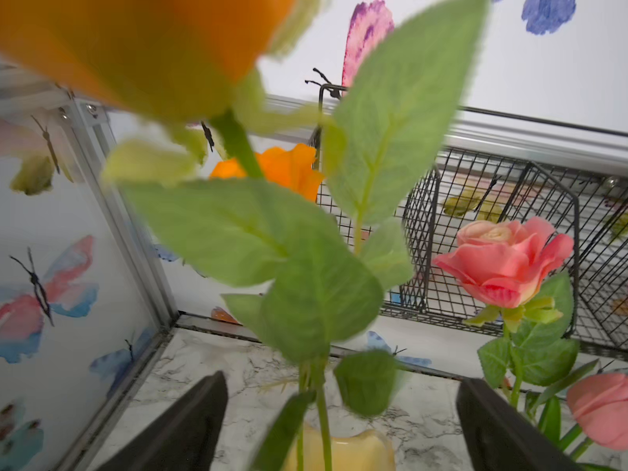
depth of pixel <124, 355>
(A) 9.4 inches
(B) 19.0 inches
B
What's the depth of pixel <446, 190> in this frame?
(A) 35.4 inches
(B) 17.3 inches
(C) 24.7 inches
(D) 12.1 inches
D
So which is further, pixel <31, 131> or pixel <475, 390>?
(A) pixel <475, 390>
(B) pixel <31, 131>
B
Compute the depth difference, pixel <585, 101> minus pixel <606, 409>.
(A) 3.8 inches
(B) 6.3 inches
A
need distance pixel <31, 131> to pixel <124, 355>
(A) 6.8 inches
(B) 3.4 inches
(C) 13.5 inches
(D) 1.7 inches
C
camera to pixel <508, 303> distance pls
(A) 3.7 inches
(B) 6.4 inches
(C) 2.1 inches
B
